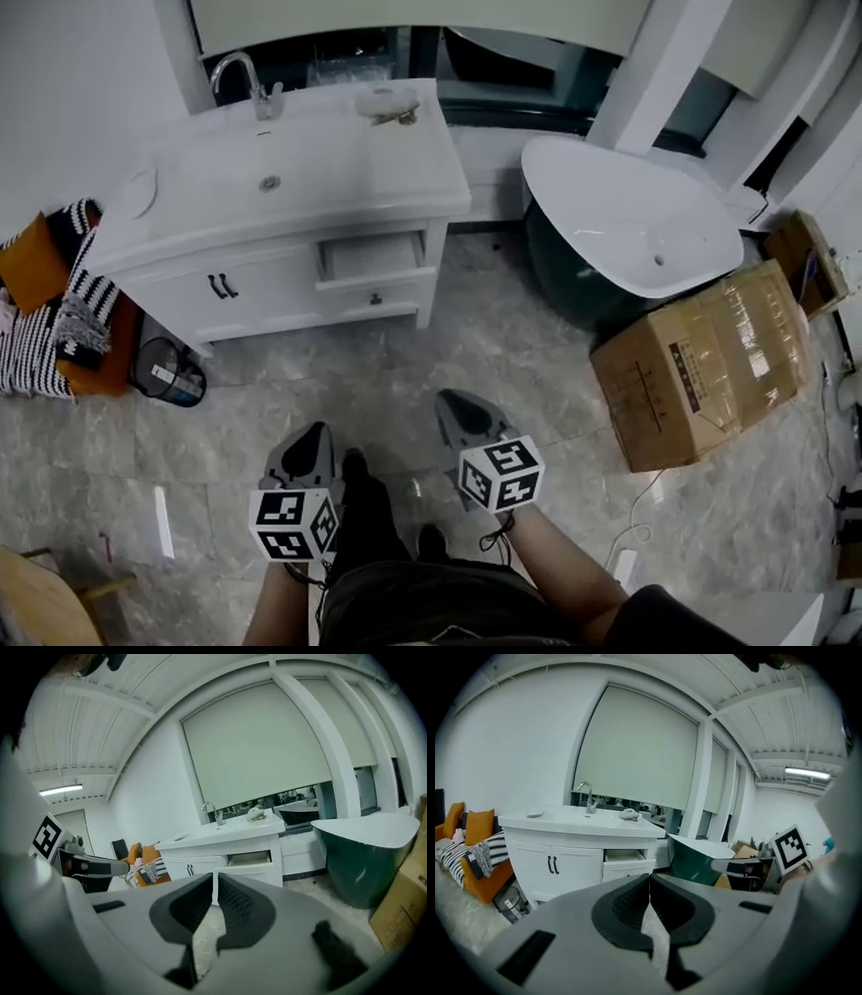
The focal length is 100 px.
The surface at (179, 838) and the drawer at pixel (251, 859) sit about 68.8 centimetres from each other.
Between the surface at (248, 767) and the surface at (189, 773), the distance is 74.7 centimetres.
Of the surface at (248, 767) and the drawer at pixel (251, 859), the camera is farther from the surface at (248, 767).
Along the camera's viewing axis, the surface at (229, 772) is 114.0 centimetres out.
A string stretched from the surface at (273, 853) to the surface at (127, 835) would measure 349.6 centimetres.
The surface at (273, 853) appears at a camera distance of 48.6 centimetres.
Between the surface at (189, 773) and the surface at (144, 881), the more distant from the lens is the surface at (189, 773).
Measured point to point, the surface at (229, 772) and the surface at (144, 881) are 164.7 centimetres apart.
